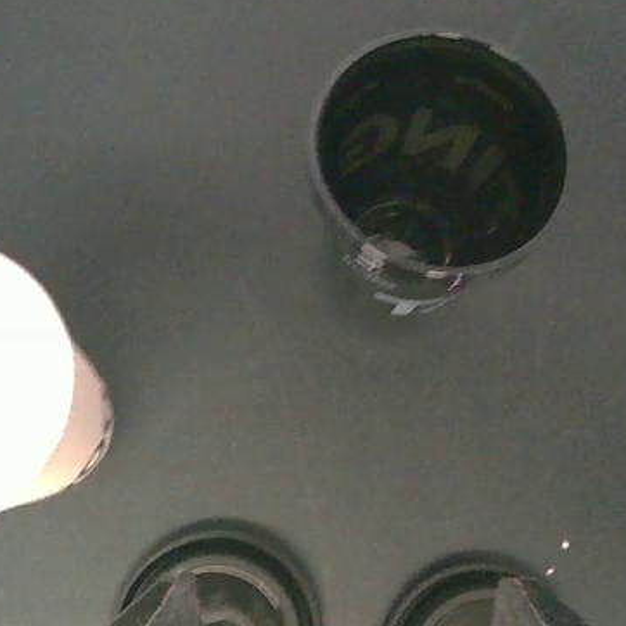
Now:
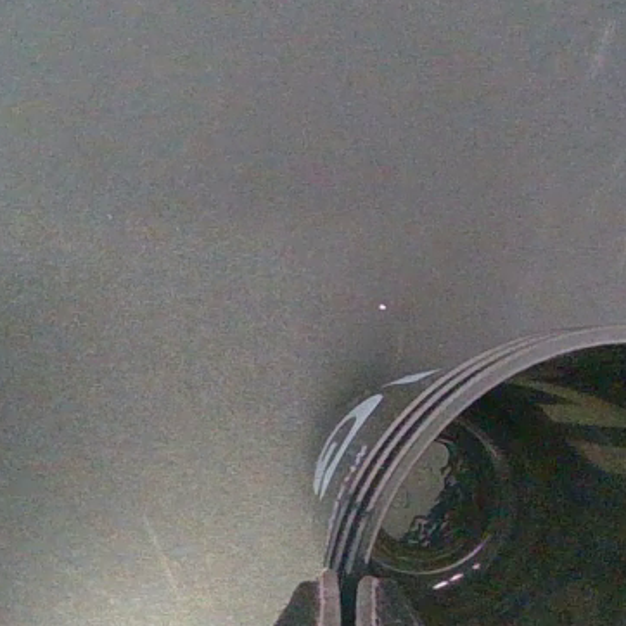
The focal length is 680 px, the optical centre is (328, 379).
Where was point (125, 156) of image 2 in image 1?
[239, 87]
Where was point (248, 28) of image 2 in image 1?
[308, 24]
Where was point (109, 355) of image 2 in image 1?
[225, 189]
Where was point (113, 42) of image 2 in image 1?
[235, 32]
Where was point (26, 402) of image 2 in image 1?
[178, 213]
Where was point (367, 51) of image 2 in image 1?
[376, 34]
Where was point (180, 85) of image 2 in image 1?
[270, 52]
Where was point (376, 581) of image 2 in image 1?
on the gripper
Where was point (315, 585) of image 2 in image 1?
on the gripper
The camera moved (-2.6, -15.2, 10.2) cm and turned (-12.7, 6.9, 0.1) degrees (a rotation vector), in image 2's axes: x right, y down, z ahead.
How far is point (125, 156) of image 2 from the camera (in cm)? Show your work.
Same point in image 1: (239, 87)
Lens distortion: small
Corrected for the turn = (239, 87) rotated by (12.7, -6.9, -0.1) degrees = (134, -125)
Shift in y = -125 − 156 = -281 px
Pixels from centre = -125 − 379 = -504 px
Depth = (focal length × move down − pixels from centre × move ahead) / shift = (680 × (-15.2) − (-504) × 10.2) / (-281) = (-10336 − (-5140.8)) / (-281) = -5195.2 / (-281) = 18.5 cm
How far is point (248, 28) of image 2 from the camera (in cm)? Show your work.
Same point in image 1: (308, 24)
Lens distortion: small
Corrected for the turn = (308, 24) rotated by (12.7, -6.9, -0.1) degrees = (214, -203)
Shift in y = -203 − 28 = -231 px
Pixels from centre = -203 − 379 = -582 px
Depth = (focal length × move down − pixels from centre × move ahead) / shift = (680 × (-15.2) − (-582) × 10.2) / (-231) = (-10336 − (-5936.4)) / (-231) = -4399.6 / (-231) = 19.0 cm
